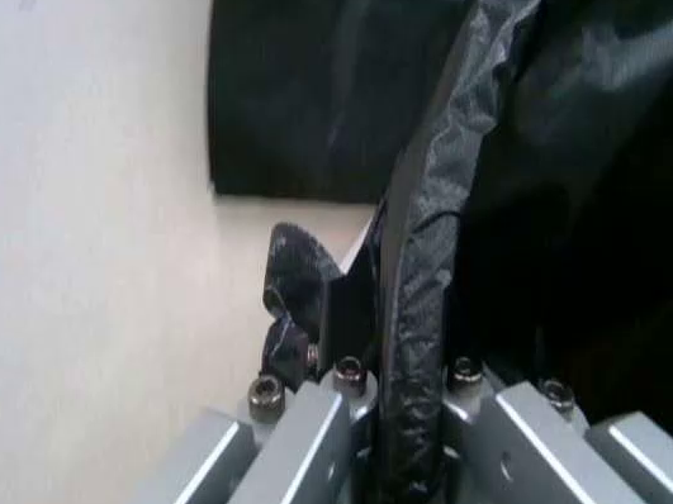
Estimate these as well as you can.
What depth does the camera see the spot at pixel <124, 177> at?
About 29.9 centimeters.
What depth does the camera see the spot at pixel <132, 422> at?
About 36.9 centimeters.
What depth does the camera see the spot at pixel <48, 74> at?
About 26.8 centimeters.
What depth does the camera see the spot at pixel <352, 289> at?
About 12.3 centimeters.
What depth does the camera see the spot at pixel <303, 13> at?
About 25.8 centimeters.
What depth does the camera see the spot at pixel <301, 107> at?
About 27.9 centimeters.
